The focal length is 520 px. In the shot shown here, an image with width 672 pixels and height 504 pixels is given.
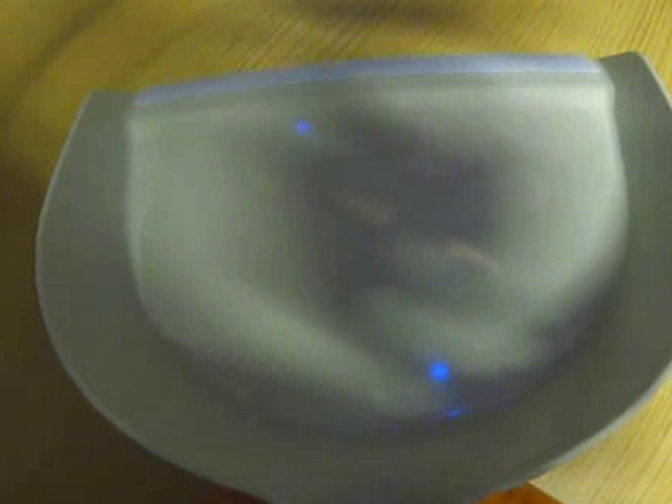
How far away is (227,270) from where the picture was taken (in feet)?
0.533

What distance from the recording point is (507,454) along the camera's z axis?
0.112 meters

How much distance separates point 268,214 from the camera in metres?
0.165

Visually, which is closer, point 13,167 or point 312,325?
point 312,325

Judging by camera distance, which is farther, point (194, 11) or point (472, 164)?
point (194, 11)

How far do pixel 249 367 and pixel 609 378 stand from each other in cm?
10.4

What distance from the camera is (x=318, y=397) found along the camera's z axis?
14.5 cm

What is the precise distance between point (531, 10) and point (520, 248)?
12.3 centimetres

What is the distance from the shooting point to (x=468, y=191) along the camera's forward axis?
155mm

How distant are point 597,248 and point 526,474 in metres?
0.082

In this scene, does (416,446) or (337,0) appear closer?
(416,446)

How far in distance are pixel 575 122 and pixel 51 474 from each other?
24.5 centimetres

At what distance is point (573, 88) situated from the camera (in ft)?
0.505

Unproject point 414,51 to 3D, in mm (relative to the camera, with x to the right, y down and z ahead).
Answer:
(30, -89, 181)

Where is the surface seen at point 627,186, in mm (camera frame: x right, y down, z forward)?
(94, -24, 143)

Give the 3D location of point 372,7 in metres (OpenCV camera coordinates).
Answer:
(0.014, -0.118, 0.191)

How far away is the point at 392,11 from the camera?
18.9cm

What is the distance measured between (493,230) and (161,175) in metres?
0.118

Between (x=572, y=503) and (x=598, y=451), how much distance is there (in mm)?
21

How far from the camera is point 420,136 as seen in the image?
0.531 feet

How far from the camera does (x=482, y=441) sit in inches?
4.84
